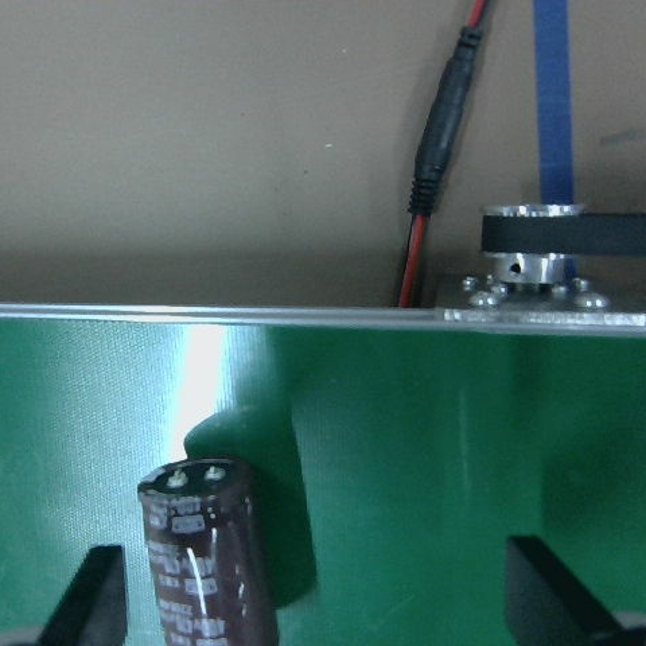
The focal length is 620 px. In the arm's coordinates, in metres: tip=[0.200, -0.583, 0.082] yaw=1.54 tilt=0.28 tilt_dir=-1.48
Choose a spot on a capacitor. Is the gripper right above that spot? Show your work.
Capacitor: at (214, 602)
Going straight down, the gripper lands at: (321, 528)
Error right in the picture ≈ -0.025 m
Error up in the picture ≈ -0.013 m
Picture right, in the arm's axes = (cos(yaw), sin(yaw)) = (cos(1.54), sin(1.54)) = (0.031, 1.000)
Picture up, in the arm's axes = (-sin(yaw), cos(yaw)) = (-1.000, 0.031)
Move = error right · picture right + error up · picture up = -0.025 · (0.031, 1.000) + (-0.013) · (-1.000, 0.031) = (0.012, -0.025) m
Goal = tip + move = (0.200, -0.583) + (0.012, -0.025) = (0.212, -0.608) m
Length of the move = √(0.012² + (-0.025)²) = 0.028 m
Lined up (within 0.02 m)? 0.028 ≥ 0.02, so no
